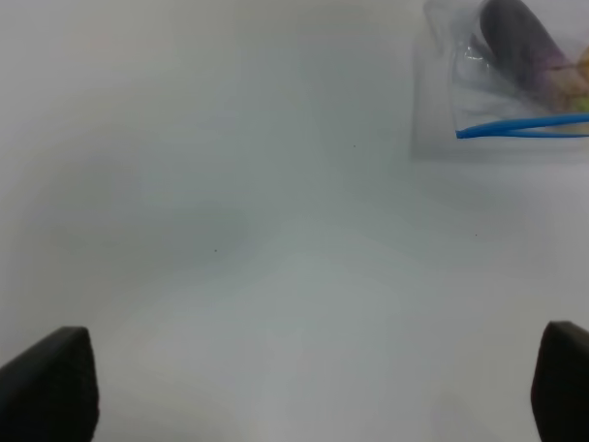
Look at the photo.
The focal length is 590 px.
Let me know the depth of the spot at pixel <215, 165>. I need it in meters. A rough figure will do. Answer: about 0.48 m
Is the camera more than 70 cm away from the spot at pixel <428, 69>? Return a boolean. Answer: false
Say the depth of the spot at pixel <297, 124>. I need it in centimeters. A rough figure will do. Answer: about 51 cm
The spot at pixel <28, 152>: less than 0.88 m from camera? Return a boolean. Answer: true
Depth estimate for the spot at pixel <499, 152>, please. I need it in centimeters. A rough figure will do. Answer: about 50 cm
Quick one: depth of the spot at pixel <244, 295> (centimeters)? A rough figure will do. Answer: about 42 cm
